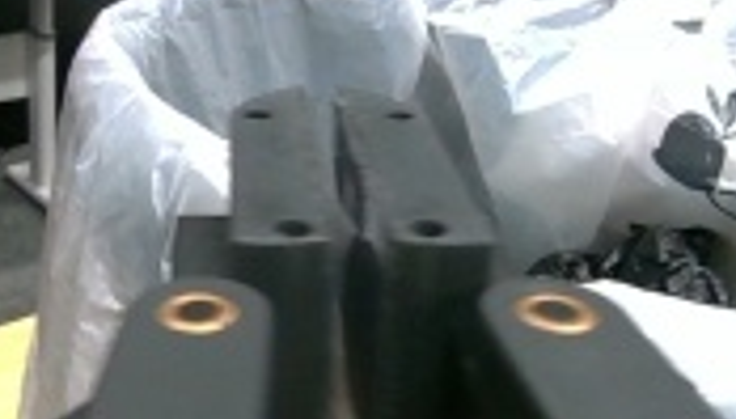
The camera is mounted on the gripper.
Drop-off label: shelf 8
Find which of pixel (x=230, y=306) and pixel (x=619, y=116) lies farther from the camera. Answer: pixel (x=619, y=116)
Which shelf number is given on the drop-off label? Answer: The drop-off label gives shelf 8.
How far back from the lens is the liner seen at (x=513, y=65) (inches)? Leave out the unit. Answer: 10.8
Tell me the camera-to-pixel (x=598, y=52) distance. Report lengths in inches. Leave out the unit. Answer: 11.0
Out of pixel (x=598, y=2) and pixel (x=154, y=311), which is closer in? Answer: pixel (x=154, y=311)
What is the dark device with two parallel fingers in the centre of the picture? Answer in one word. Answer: Gripper
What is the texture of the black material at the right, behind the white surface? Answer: Crinkled and shiny
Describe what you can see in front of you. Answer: Two dark gripper fingers, nearly closed together, point away from the camera in the middle of the view. Translucent whitish plastic is draped behind and beside them, with crinkled black material and a small dark object with a thin cord on the right. A bit of yellow shows at the lower left edge.
